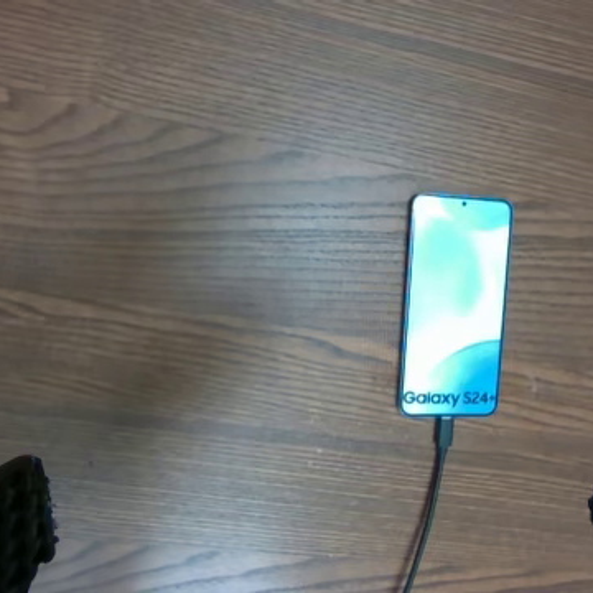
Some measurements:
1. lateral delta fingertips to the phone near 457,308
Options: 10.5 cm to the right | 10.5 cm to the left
10.5 cm to the right
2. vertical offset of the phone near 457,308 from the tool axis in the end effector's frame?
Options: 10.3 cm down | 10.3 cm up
10.3 cm down
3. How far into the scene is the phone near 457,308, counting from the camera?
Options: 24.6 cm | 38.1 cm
38.1 cm
